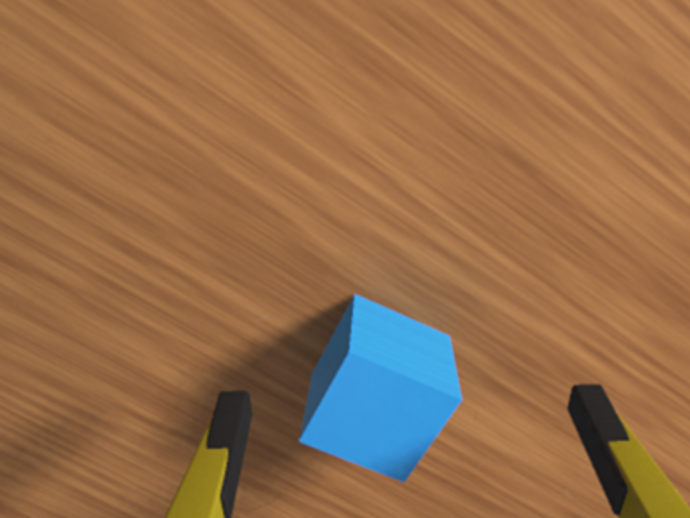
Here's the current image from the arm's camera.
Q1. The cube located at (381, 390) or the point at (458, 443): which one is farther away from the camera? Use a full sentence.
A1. Ranking the cube located at (381, 390) and the point at (458, 443) by depth, the farther comes out as the point at (458, 443).

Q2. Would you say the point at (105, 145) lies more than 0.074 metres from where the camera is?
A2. Yep

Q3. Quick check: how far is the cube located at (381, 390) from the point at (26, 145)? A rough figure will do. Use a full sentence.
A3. The segment joining the cube located at (381, 390) and the point at (26, 145) has a length of 0.10 metres.

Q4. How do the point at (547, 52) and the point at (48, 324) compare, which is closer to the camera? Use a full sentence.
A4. Between the point at (547, 52) and the point at (48, 324), the lens is nearest to the point at (547, 52).

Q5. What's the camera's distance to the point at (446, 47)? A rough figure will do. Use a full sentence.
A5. The scene depth at the point at (446, 47) is 0.12 metres.

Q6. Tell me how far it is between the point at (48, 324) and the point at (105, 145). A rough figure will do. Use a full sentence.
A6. distance from the point at (48, 324) to the point at (105, 145) is roughly 0.05 metres

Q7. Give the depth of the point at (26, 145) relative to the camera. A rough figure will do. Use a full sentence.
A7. In this image, the depth of the point at (26, 145) is roughly 0.13 metres.

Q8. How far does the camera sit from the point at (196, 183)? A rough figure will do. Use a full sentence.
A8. From the look of it, the point at (196, 183) is 0.14 metres from the camera.

